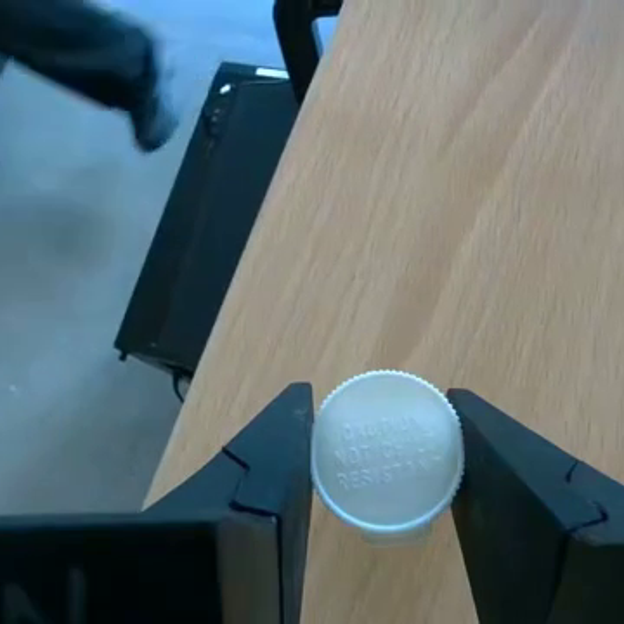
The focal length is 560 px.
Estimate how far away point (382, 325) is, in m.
0.17
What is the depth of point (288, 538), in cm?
6.2
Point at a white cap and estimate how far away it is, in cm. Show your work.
Location: (385, 449)
Endpoints: (387, 370), (387, 534)
Apparent size = 534 - 370 = 164 px
True size ≈ 2.8 cm
Distance from the camera = focal length * true size / apparent size = 560 * 2.8 / 164 = 9.6 cm
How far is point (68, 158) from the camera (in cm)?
132.4
